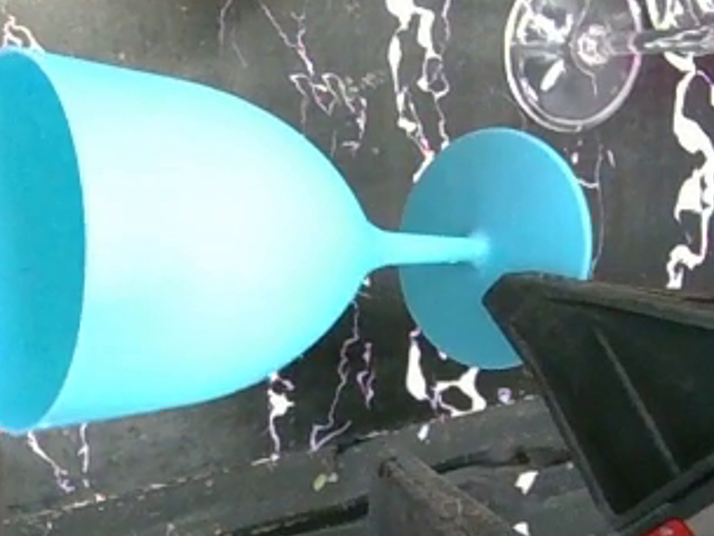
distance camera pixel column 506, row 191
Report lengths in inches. 12.7in
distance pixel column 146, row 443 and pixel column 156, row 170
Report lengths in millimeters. 200mm
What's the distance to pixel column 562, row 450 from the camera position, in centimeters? 48.8cm
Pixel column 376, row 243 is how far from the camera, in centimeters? 28.3cm
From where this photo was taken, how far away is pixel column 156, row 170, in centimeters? 20.8cm
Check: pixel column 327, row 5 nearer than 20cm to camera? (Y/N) N
